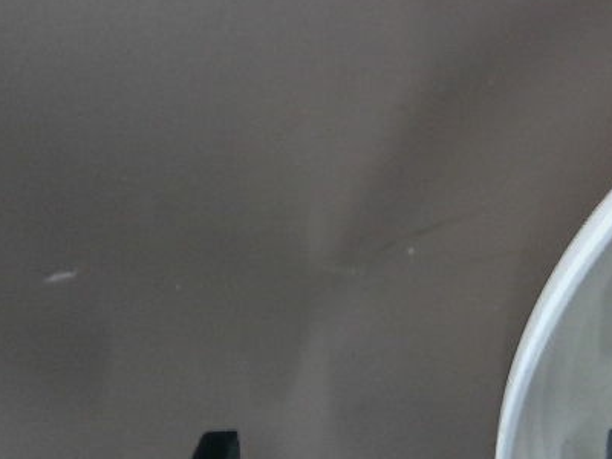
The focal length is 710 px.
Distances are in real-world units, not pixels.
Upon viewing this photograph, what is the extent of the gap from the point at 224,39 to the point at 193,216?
0.037 meters

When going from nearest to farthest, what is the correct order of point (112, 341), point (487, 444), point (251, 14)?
1. point (251, 14)
2. point (112, 341)
3. point (487, 444)

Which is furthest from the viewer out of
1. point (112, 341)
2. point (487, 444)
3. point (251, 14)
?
point (487, 444)

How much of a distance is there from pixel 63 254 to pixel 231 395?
0.051m

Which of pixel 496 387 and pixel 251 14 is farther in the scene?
pixel 496 387

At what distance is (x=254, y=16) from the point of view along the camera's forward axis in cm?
13.4

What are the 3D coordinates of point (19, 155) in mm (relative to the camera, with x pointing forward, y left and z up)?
(142, 55, 14)

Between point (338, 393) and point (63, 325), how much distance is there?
65mm

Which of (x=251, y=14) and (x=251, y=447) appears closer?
(x=251, y=14)

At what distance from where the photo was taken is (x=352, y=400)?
6.84 inches

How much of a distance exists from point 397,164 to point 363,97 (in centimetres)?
1.7

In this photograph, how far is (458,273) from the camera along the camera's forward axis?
0.527 ft

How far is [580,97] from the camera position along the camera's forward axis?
0.145 meters

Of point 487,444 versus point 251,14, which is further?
point 487,444

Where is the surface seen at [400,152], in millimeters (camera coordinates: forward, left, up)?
(148, -20, 16)

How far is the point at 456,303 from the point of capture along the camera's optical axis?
16.4 centimetres

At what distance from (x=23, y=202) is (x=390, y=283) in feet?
0.258

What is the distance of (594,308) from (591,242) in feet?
0.097

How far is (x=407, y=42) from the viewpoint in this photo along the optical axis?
13.8 centimetres

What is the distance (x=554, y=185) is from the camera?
0.153m

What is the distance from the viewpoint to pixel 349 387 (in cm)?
17.2

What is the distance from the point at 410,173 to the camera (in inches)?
5.90

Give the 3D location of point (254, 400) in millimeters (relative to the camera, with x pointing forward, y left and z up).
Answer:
(171, 12, -40)
